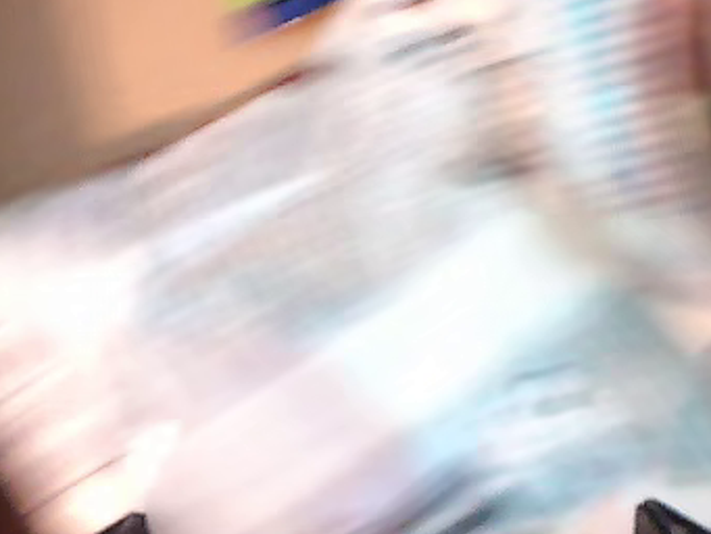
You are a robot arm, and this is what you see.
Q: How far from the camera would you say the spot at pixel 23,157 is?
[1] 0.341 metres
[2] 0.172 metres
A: [2]
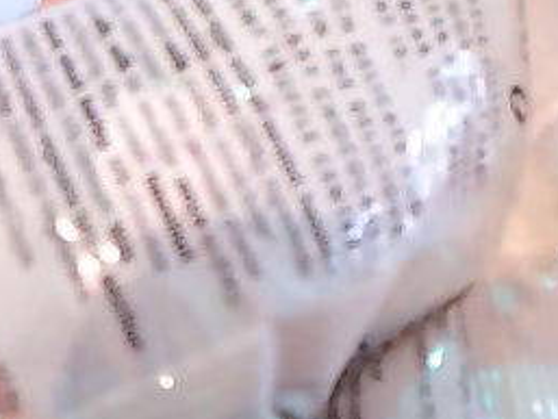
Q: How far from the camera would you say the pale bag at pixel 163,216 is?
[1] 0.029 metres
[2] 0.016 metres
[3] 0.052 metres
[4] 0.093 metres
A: [4]
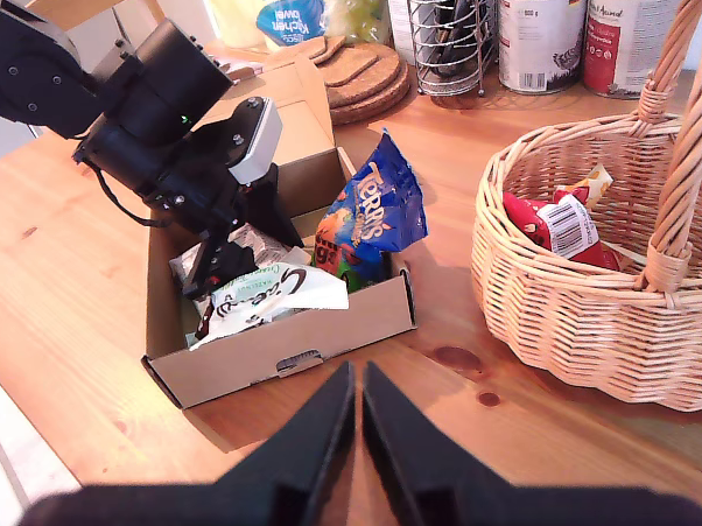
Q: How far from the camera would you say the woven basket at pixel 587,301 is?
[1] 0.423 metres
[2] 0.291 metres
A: [2]
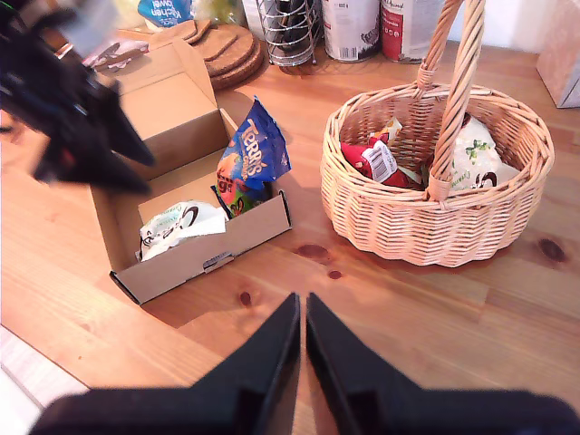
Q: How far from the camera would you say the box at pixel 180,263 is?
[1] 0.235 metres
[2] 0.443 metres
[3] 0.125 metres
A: [2]
